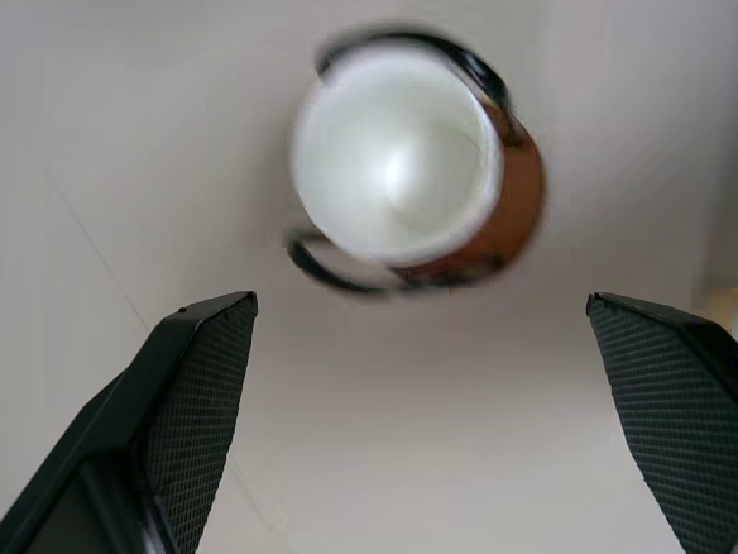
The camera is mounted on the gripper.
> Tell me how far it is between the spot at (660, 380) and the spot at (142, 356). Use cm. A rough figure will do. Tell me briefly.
The distance of the spot at (660, 380) from the spot at (142, 356) is about 8 centimeters.
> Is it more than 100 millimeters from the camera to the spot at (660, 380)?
no
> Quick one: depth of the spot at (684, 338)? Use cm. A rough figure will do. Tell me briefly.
The spot at (684, 338) has a depth from the camera of 7 centimeters.
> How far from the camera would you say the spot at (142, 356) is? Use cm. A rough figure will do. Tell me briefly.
In camera coordinates, the spot at (142, 356) has a depth of 7 centimeters.
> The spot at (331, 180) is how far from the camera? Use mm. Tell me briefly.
The spot at (331, 180) sits 204 millimeters from the camera.
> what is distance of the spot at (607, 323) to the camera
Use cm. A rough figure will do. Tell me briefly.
The distance between the lens and the spot at (607, 323) is 10 centimeters.
